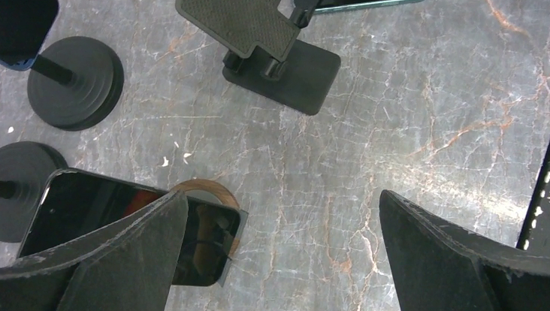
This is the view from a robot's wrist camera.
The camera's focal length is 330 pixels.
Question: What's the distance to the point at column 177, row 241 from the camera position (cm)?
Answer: Somewhere near 13.7 centimetres.

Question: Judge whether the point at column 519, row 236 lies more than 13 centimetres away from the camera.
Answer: yep

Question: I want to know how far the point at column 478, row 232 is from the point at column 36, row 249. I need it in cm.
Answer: Just about 34.6 centimetres.

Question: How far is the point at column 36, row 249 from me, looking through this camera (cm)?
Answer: Around 20.3 centimetres.

